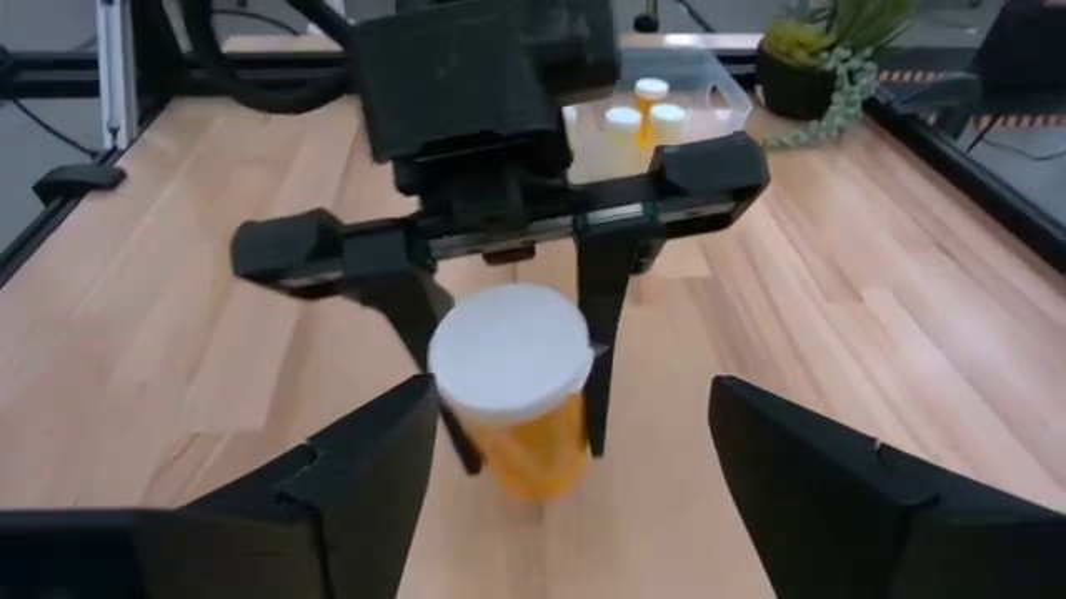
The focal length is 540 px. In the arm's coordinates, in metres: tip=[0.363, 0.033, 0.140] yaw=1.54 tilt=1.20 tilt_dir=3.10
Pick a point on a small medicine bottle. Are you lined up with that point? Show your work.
Small medicine bottle: at (512, 356)
Where the gripper would land if lowered straight down: below the picture
Offset right in the picture ≈ -0.015 m
Offset up in the picture ≈ 0.037 m
Picture right, in the arm's axes = (cos(yaw), sin(yaw)) = (cos(1.54), sin(1.54)) = (0.031, 1.000)
Picture up, in the arm's axes = (-sin(yaw), cos(yaw)) = (-1.000, 0.031)
Move = offset right × picture right + offset up × picture up = -0.015 × (0.031, 1.000) + 0.037 × (-1.000, 0.031) = (-0.037, -0.014) m
New position = tip + move = (0.363, 0.033) + (-0.037, -0.014) = (0.326, 0.019) m
Length of the move = √((-0.037)² + (-0.014)²) = 0.040 m
Lined up (within 0.02 m)? 0.040 ≥ 0.02, so no
